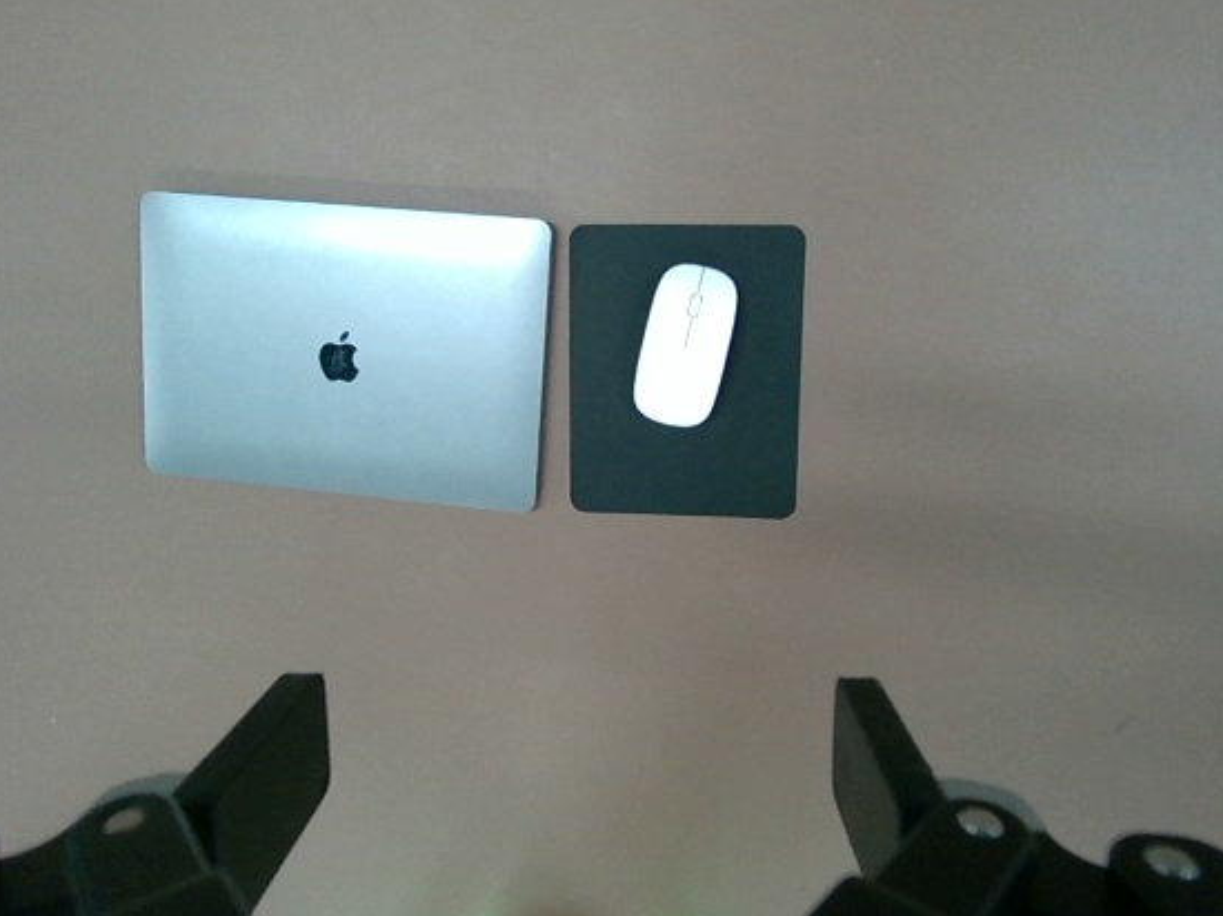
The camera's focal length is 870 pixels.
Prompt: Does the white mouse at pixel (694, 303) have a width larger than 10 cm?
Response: no

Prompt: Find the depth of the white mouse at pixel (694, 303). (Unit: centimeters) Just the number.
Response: 58.8

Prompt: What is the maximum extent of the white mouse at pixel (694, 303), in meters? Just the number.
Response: 0.110

